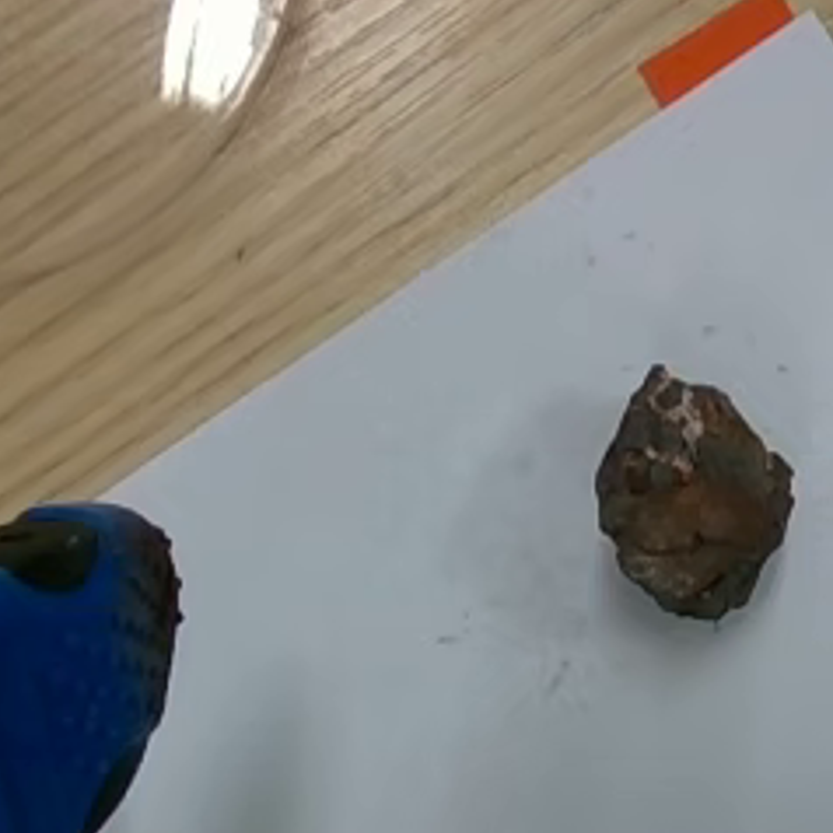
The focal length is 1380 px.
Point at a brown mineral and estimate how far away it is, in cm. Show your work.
Position in the image: (694, 498)
Opposite edges: (646, 590), (735, 412)
Apparent size = √((735 - 646)² + (590 - 412)²) = 199 px
Real size ≈ 2.1 cm
Depth = focal length · real size / apparent size = 1380 · 2.1 / 199 = 14.6 cm
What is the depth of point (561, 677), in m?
0.163
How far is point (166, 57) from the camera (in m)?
0.157
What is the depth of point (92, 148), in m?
0.157
